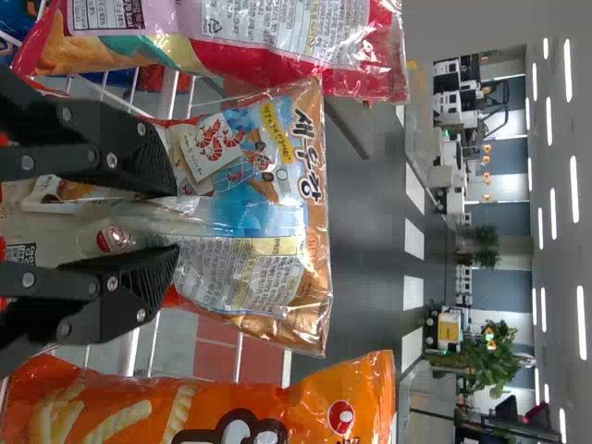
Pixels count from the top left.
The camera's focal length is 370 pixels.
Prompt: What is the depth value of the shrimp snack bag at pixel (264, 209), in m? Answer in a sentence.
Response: The camera is 0.171 m from the shrimp snack bag at pixel (264, 209).

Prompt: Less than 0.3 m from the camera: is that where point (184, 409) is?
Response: yes

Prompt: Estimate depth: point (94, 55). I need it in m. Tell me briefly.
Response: About 0.214 m from the camera.

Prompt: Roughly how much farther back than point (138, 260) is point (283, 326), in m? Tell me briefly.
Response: About 0.032 m.

